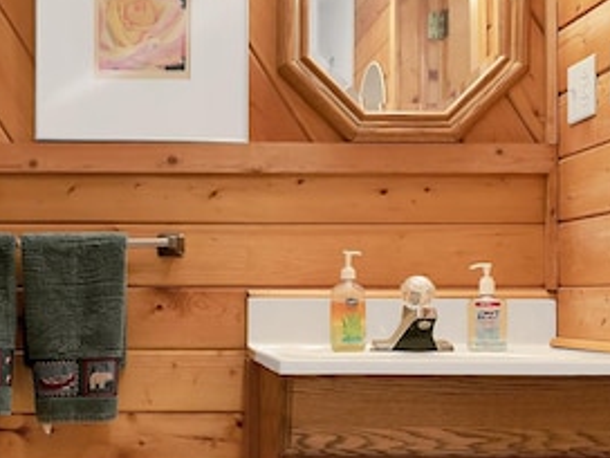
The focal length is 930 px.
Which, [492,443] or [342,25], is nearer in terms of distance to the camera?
[492,443]

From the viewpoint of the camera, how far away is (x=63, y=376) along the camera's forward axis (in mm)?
1863

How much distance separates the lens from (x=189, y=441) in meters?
2.02

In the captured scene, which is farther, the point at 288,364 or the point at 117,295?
the point at 117,295

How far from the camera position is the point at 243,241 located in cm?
208

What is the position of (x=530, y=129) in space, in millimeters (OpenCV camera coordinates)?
(488, -215, 2209)

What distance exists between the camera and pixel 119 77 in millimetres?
2060

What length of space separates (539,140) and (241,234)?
691 mm

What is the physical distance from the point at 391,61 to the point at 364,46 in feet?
0.23

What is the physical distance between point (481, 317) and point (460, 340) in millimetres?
137

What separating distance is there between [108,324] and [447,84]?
0.91 m

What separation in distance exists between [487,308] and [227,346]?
551 millimetres

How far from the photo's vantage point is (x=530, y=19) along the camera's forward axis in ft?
7.31

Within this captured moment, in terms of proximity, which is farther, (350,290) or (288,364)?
(350,290)

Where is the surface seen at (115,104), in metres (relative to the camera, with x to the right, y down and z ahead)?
(-0.42, -0.27, 2.05)

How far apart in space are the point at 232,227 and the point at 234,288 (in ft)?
0.44

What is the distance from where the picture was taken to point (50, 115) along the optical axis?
2021mm

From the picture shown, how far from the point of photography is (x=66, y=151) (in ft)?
6.63

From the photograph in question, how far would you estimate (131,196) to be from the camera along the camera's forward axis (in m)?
2.05

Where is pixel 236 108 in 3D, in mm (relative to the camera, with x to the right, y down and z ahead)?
(-154, -263, 2096)

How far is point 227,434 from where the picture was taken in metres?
2.04
